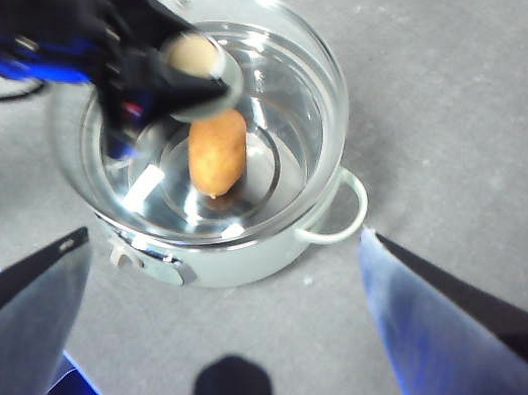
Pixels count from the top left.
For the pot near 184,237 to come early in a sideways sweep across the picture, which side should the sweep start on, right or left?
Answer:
Left
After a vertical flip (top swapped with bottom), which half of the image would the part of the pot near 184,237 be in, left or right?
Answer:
Left
